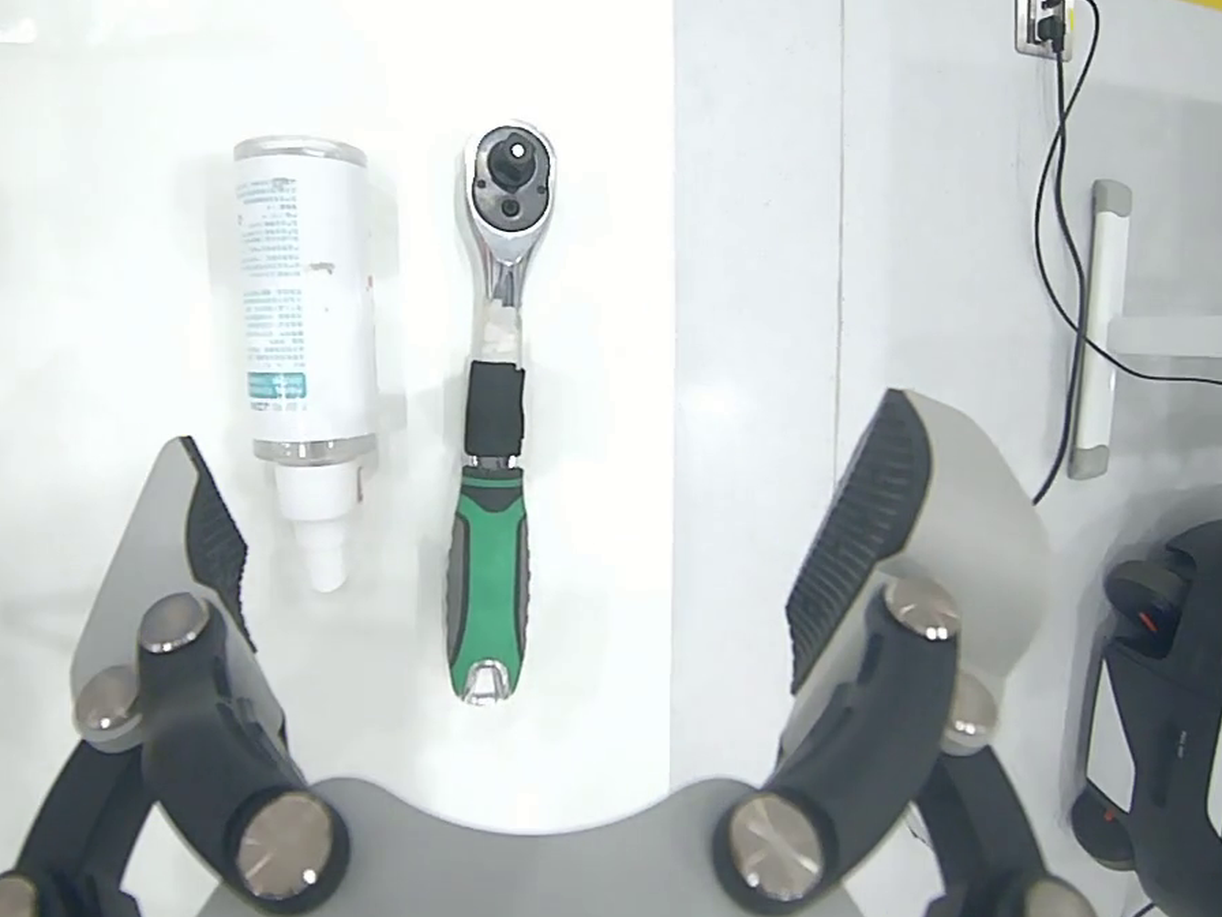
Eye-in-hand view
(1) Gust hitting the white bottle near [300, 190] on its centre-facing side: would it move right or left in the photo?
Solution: left
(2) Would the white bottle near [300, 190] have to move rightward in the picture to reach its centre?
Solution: yes
